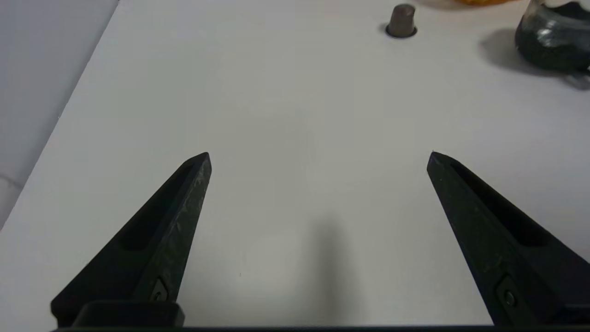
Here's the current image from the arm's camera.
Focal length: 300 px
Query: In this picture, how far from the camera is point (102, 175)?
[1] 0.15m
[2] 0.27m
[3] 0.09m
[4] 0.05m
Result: [2]
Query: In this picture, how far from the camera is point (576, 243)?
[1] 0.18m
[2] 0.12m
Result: [1]
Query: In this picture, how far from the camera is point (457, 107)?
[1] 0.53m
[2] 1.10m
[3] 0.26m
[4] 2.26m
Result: [3]
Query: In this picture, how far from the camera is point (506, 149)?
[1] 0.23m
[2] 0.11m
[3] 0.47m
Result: [1]
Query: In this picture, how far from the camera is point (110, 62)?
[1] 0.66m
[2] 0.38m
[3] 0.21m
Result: [2]
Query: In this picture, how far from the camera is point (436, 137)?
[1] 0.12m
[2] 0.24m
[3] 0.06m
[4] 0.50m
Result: [2]
